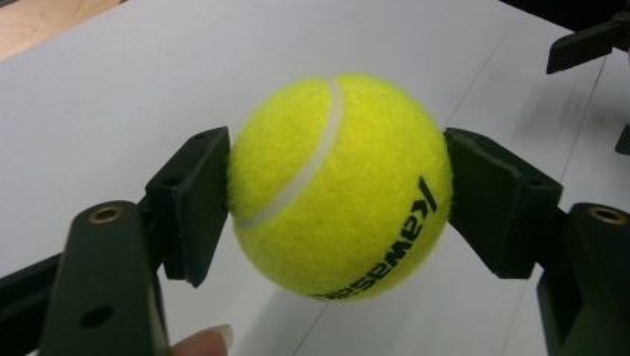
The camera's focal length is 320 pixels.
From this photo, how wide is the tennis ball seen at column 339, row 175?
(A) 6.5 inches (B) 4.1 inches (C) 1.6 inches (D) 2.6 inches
D

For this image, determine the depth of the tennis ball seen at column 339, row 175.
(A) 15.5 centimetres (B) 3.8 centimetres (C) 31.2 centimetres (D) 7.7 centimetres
D

